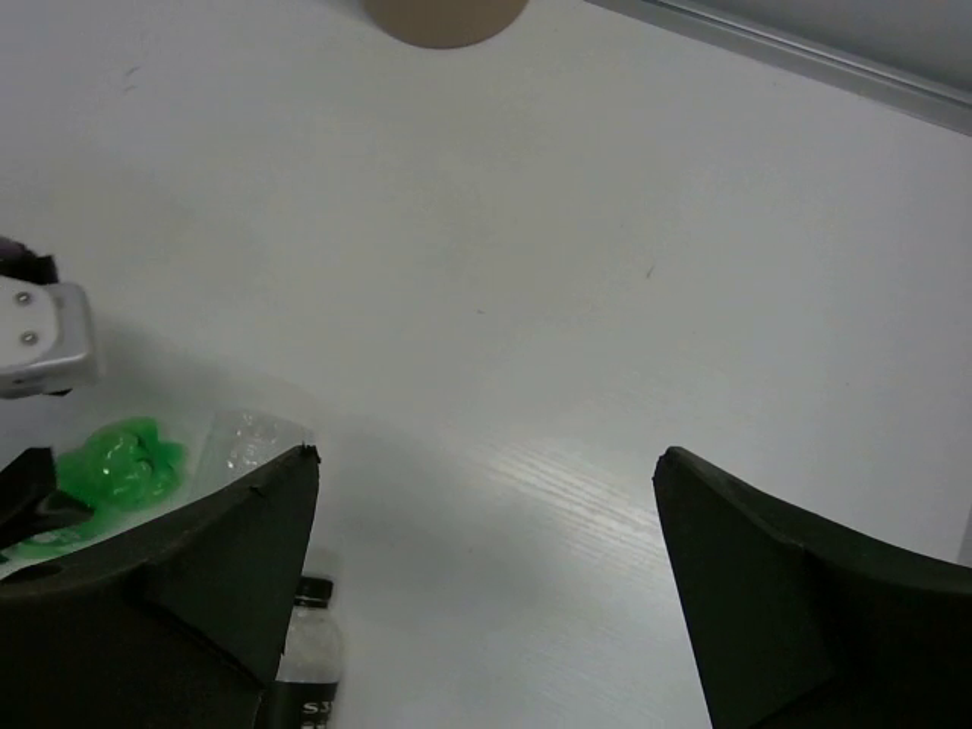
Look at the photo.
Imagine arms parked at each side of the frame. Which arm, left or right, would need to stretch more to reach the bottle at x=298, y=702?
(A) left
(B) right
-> (B)
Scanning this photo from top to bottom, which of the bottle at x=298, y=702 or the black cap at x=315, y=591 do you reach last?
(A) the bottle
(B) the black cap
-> (A)
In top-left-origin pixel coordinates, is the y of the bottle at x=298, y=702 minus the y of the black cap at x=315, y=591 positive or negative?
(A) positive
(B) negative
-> (A)
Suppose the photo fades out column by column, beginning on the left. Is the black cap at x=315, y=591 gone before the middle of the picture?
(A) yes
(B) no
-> (A)
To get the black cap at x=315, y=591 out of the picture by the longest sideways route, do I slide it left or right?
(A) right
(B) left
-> (A)
